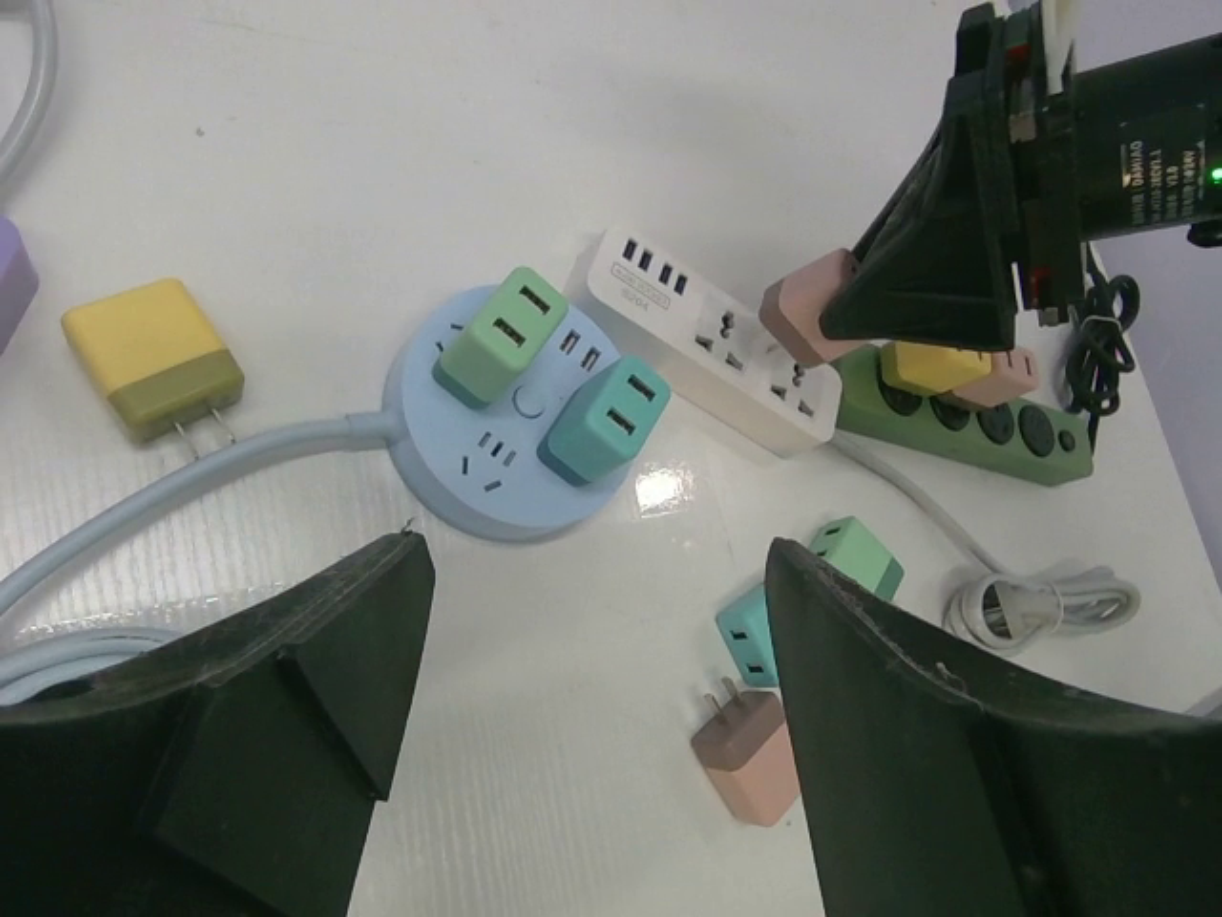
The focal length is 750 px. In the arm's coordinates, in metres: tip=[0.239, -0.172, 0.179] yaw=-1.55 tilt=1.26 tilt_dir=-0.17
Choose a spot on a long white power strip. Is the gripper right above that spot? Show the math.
Long white power strip: at (655, 306)
Spot straight below the gripper: (392, 626)
Gap right in the image ≈ 0.101 m
Gap up in the image ≈ 0.154 m
Image right, in the arm's axes = (cos(yaw), sin(yaw)) = (cos(-1.55), sin(-1.55)) = (0.021, -1.000)
Image up, in the arm's axes = (-sin(yaw), cos(yaw)) = (1.000, 0.021)
Move = gap right × image right + gap up × image up = 0.101 × (0.021, -1.000) + 0.154 × (1.000, 0.021) = (0.156, -0.098) m
Goal = tip + move = (0.239, -0.172) + (0.156, -0.098) = (0.395, -0.270) m
Distance to move = √(0.156² + (-0.098)²) = 0.184 m
Lined up (within 0.02 m)? 0.184 ≥ 0.02, so no
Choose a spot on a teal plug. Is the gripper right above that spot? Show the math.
Teal plug: at (604, 425)
Spot straight below the gripper: (392, 626)
Gap right in the image ≈ 0.051 m
Gap up in the image ≈ 0.069 m
Image right, in the arm's axes = (cos(yaw), sin(yaw)) = (cos(-1.55), sin(-1.55)) = (0.021, -1.000)
Image up, in the arm's axes = (-sin(yaw), cos(yaw)) = (1.000, 0.021)
Move = gap right × image right + gap up × image up = 0.051 × (0.021, -1.000) + 0.069 × (1.000, 0.021) = (0.070, -0.050) m
Goal = tip + move = (0.239, -0.172) + (0.070, -0.050) = (0.309, -0.222) m
Distance to move = √(0.070² + (-0.050)²) = 0.086 m
Lined up (within 0.02 m)? 0.086 ≥ 0.02, so no
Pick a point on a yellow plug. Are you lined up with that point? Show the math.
Yellow plug: at (913, 367)
Spot straight below the gripper: (392, 626)
Gap right in the image ≈ 0.255 m
Gap up in the image ≈ 0.151 m
Image right, in the arm's axes = (cos(yaw), sin(yaw)) = (cos(-1.55), sin(-1.55)) = (0.021, -1.000)
Image up, in the arm's axes = (-sin(yaw), cos(yaw)) = (1.000, 0.021)
Move = gap right × image right + gap up × image up = 0.255 × (0.021, -1.000) + 0.151 × (1.000, 0.021) = (0.156, -0.252) m
Goal = tip + move = (0.239, -0.172) + (0.156, -0.252) = (0.395, -0.424) m
Distance to move = √(0.156² + (-0.252)²) = 0.296 m
Lined up (within 0.02 m)? 0.296 ≥ 0.02, so no
